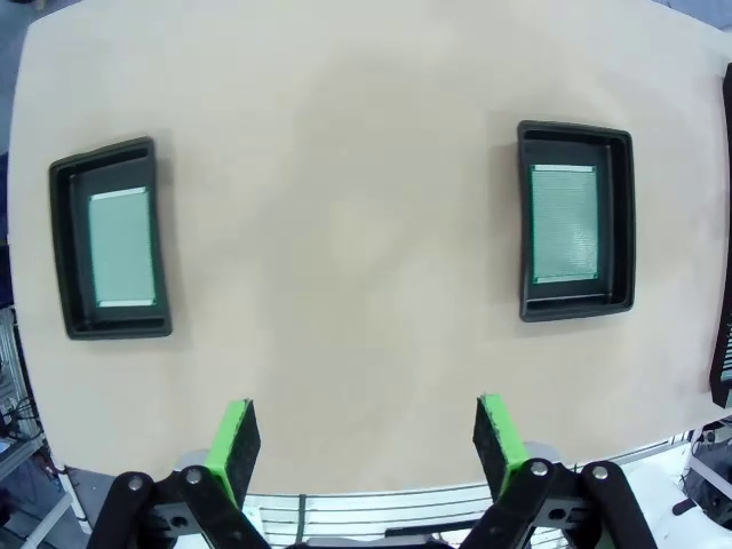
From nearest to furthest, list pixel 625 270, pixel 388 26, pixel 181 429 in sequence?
pixel 388 26, pixel 625 270, pixel 181 429

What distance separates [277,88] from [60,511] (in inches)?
79.90

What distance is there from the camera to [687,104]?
37.4cm

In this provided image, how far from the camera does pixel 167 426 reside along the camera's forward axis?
411 mm

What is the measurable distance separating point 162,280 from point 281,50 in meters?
0.25

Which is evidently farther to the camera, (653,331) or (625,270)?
(653,331)

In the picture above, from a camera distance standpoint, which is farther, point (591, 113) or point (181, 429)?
point (181, 429)

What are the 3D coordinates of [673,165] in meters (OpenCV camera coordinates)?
(0.370, -0.138, 0.386)

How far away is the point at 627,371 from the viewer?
0.42 m

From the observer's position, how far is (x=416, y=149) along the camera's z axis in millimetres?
377

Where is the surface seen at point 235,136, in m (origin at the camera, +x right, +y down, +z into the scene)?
(-0.126, -0.138, 0.368)

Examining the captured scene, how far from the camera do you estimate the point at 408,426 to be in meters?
0.42

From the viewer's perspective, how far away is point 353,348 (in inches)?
15.92

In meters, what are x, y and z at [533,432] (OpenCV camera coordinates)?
(0.194, 0.177, 0.429)

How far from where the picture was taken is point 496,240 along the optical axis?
1.289 feet

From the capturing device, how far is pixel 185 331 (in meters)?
0.40

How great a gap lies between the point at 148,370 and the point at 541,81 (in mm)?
520

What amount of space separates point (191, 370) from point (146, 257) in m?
0.13

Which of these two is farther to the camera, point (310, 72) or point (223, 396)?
point (223, 396)

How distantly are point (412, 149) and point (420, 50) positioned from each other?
0.338 feet

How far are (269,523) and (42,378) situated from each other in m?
0.42

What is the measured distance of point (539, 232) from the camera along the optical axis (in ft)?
1.29

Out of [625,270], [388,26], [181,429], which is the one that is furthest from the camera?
[181,429]
